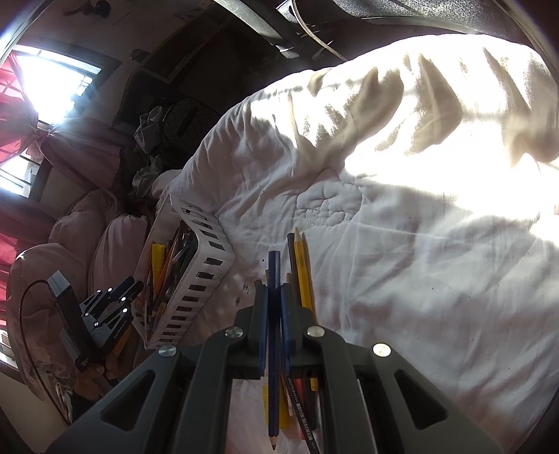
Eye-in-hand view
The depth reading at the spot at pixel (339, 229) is 15.1 centimeters.
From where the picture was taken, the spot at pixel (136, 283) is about 30.0 centimeters away.
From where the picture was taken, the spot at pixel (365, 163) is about 13.0 centimeters away.
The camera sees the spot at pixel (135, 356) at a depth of 33.1 centimeters.
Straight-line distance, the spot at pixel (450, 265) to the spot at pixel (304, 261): 11.1 centimeters.
